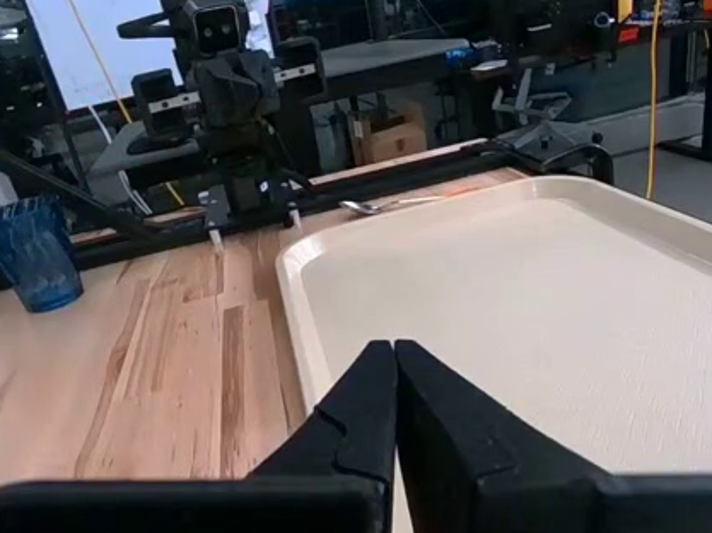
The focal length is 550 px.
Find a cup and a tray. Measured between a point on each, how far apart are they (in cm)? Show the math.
Cup: pixel (29, 255), depth ≈ 59.5 cm
Tray: pixel (608, 325), depth ≈ 39.9 cm
Difference across the image ≈ 53.6 cm
Depth difference = 59.5 − 39.9 = 19.6 cm
Distance = √(difference across the image² + depth difference²) = √(53.6² + 19.6²) = 57.1 cm
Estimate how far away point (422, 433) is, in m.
0.08
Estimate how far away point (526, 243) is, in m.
0.54
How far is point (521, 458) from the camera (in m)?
0.06
